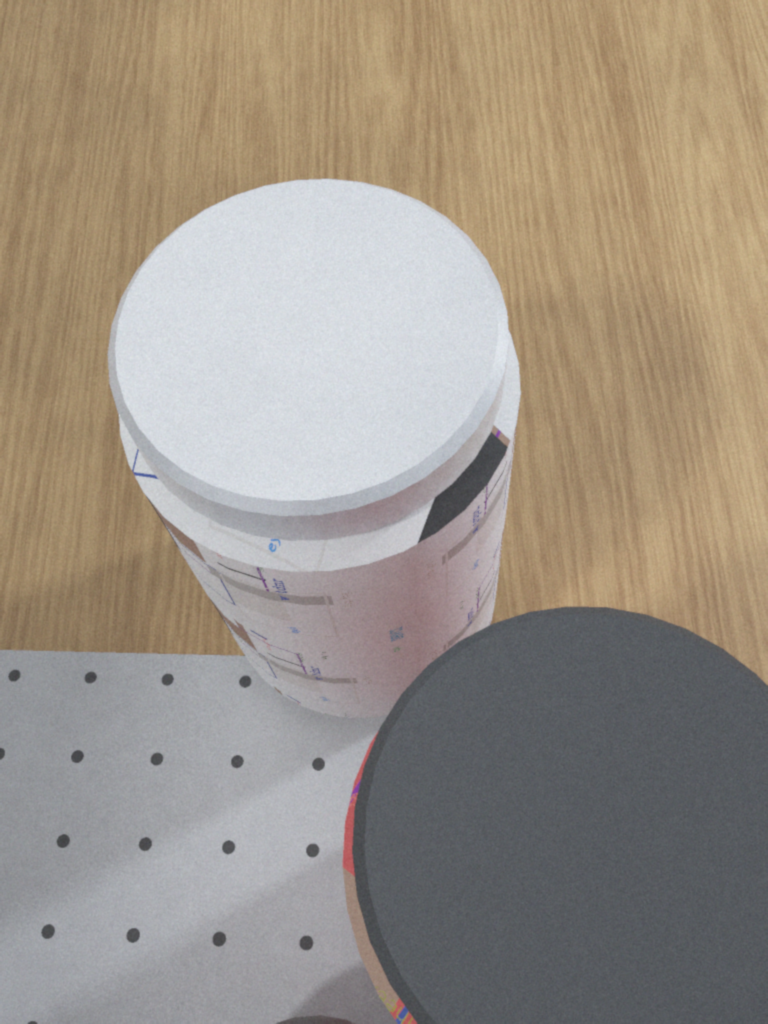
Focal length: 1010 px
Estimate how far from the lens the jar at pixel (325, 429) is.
18.0 centimetres
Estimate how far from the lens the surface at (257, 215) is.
20.2 centimetres
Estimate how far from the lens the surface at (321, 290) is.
19.3 centimetres
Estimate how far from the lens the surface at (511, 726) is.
15.3 centimetres
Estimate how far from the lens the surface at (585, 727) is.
15.3 centimetres
